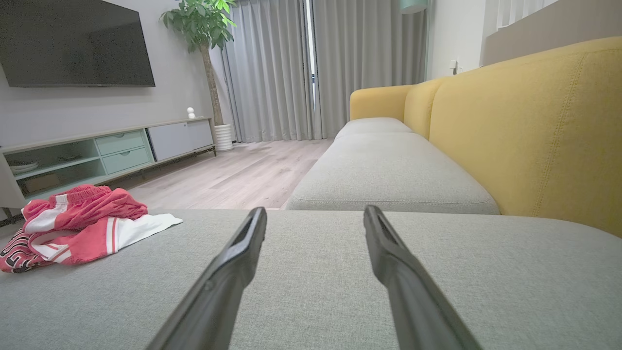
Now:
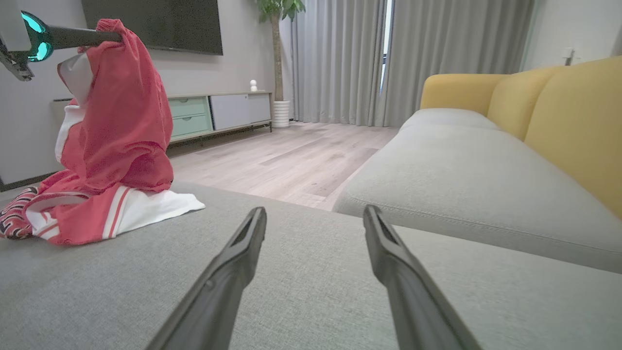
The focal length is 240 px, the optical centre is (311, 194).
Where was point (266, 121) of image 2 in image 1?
[209, 146]
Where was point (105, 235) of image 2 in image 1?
[109, 251]
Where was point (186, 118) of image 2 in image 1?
[125, 153]
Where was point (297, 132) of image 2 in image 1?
[242, 153]
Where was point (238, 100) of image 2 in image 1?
[177, 129]
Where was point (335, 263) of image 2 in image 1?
[287, 235]
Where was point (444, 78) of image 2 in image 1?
[365, 93]
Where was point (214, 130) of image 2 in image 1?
[155, 161]
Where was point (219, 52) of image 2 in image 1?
[151, 84]
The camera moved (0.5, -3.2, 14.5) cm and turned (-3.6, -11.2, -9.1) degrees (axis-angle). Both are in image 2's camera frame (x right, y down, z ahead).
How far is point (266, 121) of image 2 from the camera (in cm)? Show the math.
In image 1: (209, 146)
Lens distortion: small
Corrected for the turn = (209, 146) rotated by (3.6, 11.2, 9.1) degrees = (269, 122)
Disparity in x = 269 − 266 = 3 px, too small to triangulate
Estimated depth ≈ 298.1 cm
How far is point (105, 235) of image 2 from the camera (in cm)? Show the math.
In image 1: (109, 251)
Lens distortion: small
Corrected for the turn = (109, 251) rotated by (3.6, 11.2, 9.1) degrees = (175, 204)
Disparity in x = 175 − 105 = 70 px
Pixels from centre = 175 − 311 = -136 px
Depth = (focal length × move right − pixels from centre × move ahead) ÷ disparity = (240 × 0.5 − (-136) × 14.5) ÷ 70 = (120 − (-1972)) ÷ 70 = 2092 ÷ 70 = 29.9 cm
